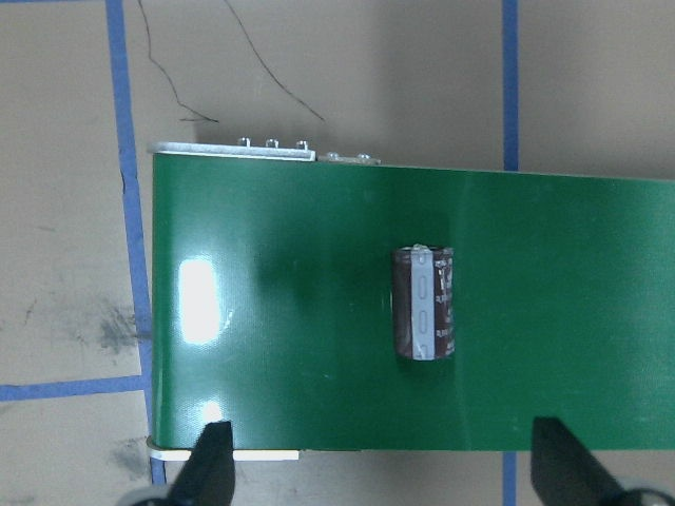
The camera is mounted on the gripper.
**Question:** How far is point (225, 60) from where the picture was taken? Tell me briefly.
**Answer:** 11.9 in, roughly.

**Question:** How far is point (351, 336) from where the picture was taken? Tell me briefly.
**Answer:** 10.1 in, roughly.

**Question:** How far is point (405, 32) from where the picture was taken? Tell me briefly.
**Answer:** 12.2 in, roughly.

